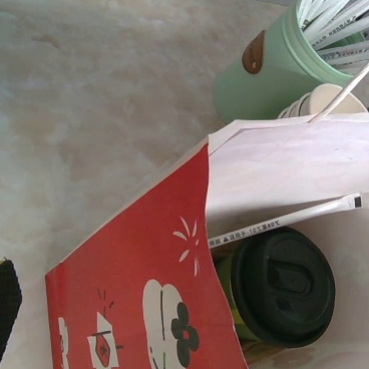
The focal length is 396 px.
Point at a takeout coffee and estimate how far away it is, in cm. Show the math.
Position in the image: (281, 287)
Edge pixels: (282, 228), (282, 346)
Span in the image = 346 - 228 = 118 px
Physical span ≈ 8.2 cm
Depth = focal length · physical span / span in the image = 396 · 8.2 / 118 = 27.5 cm
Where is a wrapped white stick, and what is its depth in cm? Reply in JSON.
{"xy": [296, 215], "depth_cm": 30.4}
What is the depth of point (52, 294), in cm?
29.8
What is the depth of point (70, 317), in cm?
24.9
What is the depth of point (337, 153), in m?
0.23
